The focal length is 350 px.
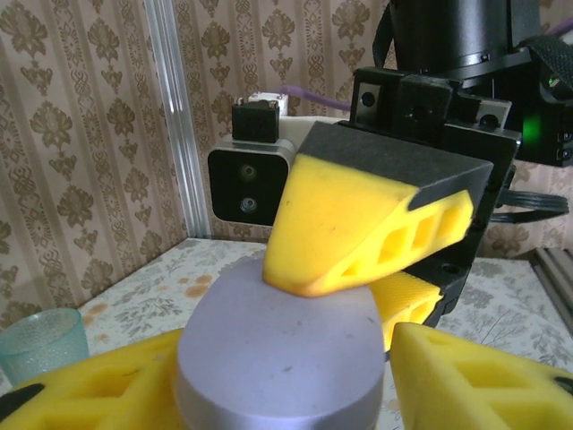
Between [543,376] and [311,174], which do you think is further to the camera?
[311,174]

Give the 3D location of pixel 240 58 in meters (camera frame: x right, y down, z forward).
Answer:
(-0.102, -0.324, 0.717)

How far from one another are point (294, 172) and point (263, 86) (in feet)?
2.216

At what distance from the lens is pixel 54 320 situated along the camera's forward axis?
0.382 meters

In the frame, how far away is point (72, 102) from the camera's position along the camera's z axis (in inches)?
22.79

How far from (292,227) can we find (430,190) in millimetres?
35

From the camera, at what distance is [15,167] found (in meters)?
0.500

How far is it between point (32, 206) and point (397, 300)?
595 millimetres

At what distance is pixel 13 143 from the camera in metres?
0.498

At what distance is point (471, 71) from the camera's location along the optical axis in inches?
6.71

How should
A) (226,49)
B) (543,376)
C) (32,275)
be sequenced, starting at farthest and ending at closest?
(226,49) → (32,275) → (543,376)

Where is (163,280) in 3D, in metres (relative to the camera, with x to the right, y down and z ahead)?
(-0.235, 0.121, 0.647)

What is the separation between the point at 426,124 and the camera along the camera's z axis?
125mm

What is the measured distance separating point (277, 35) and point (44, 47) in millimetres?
395

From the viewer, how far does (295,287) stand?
81 mm

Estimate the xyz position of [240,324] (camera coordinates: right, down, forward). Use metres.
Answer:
(-0.010, 0.022, 0.072)

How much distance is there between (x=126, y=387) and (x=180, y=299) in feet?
1.776

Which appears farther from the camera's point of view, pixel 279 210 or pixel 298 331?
pixel 279 210

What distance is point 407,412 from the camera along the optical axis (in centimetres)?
7.7

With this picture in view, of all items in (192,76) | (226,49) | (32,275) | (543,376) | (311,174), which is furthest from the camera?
(192,76)

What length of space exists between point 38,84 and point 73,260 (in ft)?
0.928

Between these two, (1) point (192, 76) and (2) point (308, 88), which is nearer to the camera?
(2) point (308, 88)

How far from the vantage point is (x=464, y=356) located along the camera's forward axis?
6.9 cm
